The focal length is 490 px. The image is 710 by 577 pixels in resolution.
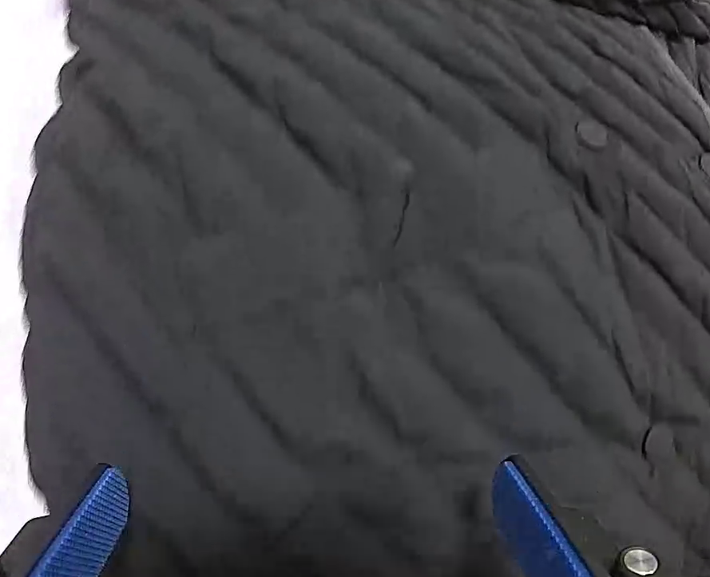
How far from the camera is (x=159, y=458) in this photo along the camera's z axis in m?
0.153

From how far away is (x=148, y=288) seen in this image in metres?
0.171

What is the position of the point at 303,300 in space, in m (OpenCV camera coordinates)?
(-0.019, 0.004, 0.180)

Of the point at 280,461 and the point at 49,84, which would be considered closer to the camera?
the point at 280,461

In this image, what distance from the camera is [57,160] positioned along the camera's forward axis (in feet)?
0.607

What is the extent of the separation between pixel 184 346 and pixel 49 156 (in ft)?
0.375

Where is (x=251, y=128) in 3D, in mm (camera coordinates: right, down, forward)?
(-42, -67, 194)

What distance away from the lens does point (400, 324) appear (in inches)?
7.39

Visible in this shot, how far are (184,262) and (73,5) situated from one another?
7.83 inches

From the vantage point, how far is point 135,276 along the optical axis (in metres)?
0.171

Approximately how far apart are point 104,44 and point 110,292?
0.142 metres

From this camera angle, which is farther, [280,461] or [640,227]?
[640,227]

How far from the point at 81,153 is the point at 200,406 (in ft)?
0.402

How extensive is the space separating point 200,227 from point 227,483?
0.311 feet

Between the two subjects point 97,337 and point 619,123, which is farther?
point 619,123

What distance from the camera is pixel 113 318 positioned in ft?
0.545

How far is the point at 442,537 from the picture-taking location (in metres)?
0.153

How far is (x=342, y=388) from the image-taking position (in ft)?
0.565

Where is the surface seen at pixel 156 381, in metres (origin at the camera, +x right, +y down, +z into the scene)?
(-0.069, 0.032, 0.161)

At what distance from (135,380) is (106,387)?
1.2 cm

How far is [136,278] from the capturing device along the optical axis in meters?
0.171
